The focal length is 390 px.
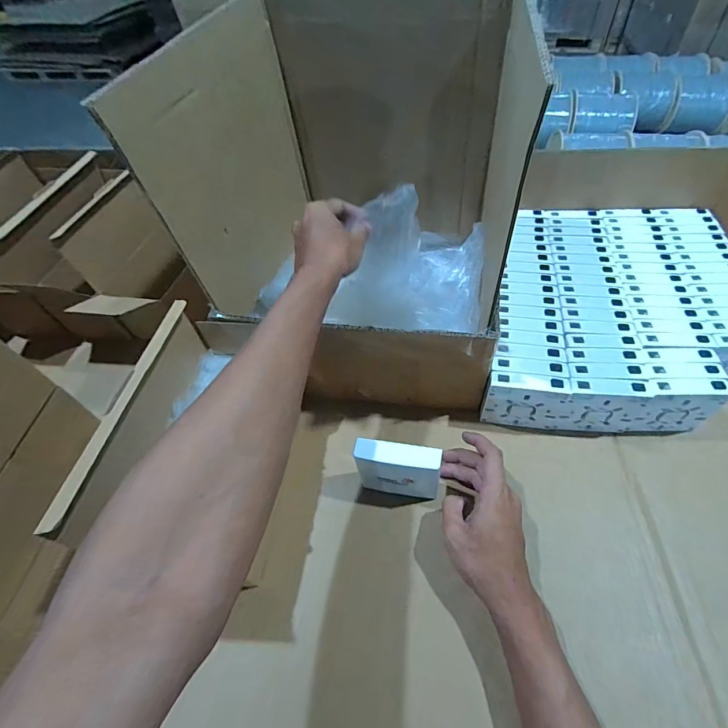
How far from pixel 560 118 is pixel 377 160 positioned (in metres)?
2.01

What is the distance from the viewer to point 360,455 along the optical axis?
1.292 ft

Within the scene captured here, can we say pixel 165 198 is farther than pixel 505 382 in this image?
No

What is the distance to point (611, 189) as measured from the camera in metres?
0.56

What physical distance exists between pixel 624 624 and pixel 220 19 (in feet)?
2.23

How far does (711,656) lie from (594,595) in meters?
0.10

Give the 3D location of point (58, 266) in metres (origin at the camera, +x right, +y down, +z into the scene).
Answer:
(-0.419, -0.138, 0.574)

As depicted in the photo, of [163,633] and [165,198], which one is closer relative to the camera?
[163,633]

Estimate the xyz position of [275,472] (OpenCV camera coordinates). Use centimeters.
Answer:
(-5.7, 7.1, 27.6)

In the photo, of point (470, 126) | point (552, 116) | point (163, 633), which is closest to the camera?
point (163, 633)

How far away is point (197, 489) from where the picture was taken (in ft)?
0.78

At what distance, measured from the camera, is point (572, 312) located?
46.9 cm

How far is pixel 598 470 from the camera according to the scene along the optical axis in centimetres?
44.9

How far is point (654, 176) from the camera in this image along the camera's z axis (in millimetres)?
537

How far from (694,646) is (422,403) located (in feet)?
1.12

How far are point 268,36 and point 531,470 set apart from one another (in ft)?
1.92

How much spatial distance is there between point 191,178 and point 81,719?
363 millimetres

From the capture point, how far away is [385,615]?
0.39 m

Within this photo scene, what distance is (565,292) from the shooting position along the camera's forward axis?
49.1cm

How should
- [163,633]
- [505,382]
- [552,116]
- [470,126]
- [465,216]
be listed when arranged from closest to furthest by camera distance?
1. [163,633]
2. [505,382]
3. [470,126]
4. [465,216]
5. [552,116]

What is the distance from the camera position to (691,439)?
0.45 m

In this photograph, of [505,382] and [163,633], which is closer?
[163,633]

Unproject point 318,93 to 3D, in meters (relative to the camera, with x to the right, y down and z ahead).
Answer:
(-0.058, -0.347, 0.482)
